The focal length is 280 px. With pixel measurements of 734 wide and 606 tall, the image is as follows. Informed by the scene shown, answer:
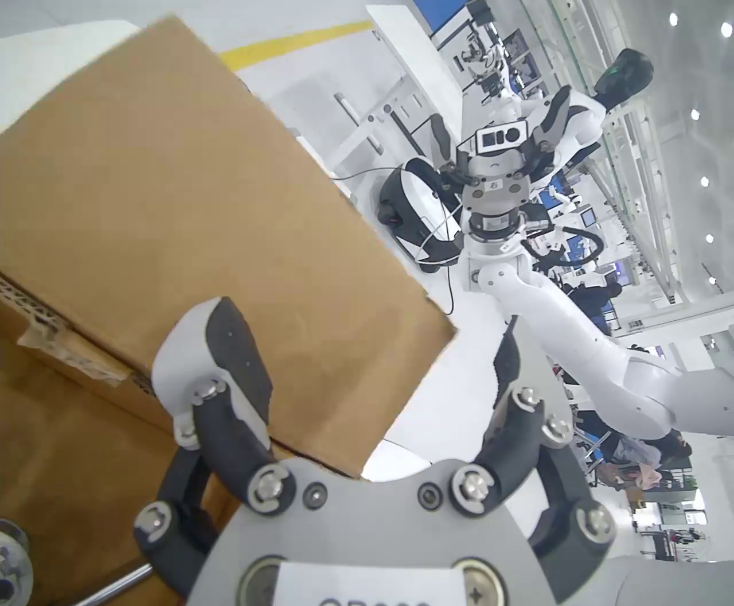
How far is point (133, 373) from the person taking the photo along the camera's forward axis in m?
0.110

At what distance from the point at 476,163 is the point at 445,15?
6.179 metres

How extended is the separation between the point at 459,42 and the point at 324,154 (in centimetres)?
144.0

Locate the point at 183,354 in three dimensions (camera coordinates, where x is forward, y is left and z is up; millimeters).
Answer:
(81, 58, -16)

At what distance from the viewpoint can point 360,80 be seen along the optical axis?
2.146 metres

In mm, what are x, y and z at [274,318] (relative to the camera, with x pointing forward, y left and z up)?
(149, 54, -9)

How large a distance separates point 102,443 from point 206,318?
205 mm

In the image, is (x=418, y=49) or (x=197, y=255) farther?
(x=418, y=49)

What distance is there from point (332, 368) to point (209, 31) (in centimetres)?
185.8

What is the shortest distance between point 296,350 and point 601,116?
1673mm

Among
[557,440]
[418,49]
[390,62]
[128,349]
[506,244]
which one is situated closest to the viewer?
[557,440]

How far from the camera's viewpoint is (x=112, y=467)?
0.625ft

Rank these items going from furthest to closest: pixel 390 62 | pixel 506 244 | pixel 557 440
pixel 390 62
pixel 506 244
pixel 557 440

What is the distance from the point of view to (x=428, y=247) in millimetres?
1685

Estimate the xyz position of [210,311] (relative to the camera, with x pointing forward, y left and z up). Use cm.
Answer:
(9.2, 5.6, -0.3)

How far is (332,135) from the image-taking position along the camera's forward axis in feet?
5.451

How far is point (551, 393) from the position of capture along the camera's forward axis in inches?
3.41

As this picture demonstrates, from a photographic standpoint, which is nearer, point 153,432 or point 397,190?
point 153,432

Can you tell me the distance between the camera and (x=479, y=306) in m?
2.471

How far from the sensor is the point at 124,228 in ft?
0.352

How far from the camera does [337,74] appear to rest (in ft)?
6.316

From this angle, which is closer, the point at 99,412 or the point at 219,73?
the point at 219,73

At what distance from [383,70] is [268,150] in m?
3.220
